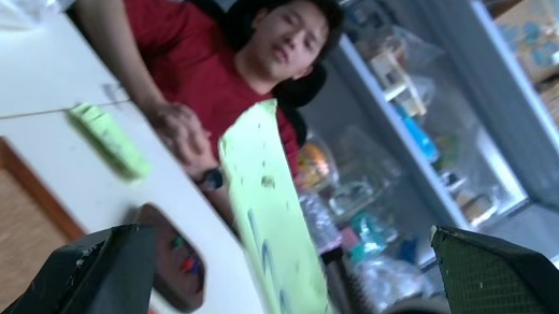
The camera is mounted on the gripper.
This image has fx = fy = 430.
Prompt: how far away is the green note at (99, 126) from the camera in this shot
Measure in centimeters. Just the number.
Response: 43.5

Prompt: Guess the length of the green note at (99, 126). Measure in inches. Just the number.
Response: 3.7

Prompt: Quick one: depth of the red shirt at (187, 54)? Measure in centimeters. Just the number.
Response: 89.1

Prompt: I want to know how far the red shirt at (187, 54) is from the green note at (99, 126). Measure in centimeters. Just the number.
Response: 51.5

